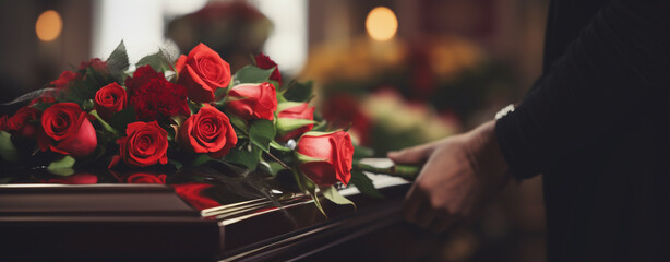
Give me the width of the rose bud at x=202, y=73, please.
5.6 centimetres

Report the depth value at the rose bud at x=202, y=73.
88.0 centimetres

